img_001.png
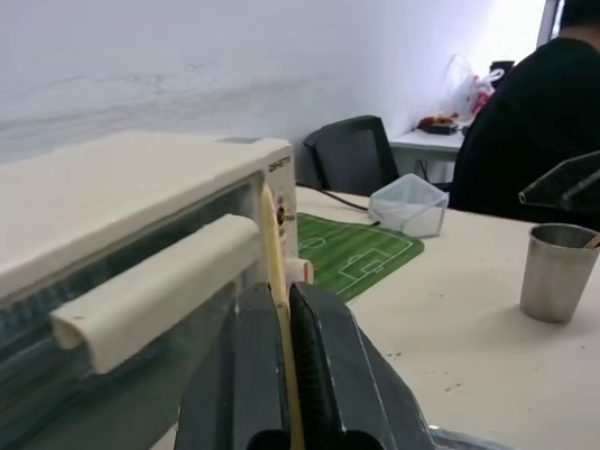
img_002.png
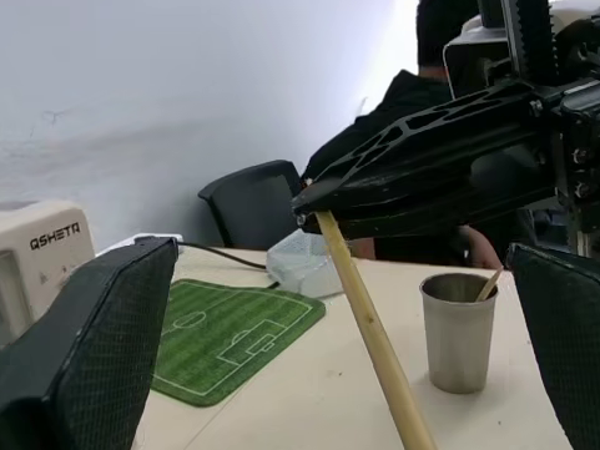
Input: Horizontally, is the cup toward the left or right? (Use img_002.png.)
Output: Right
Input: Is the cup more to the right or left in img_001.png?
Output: Right
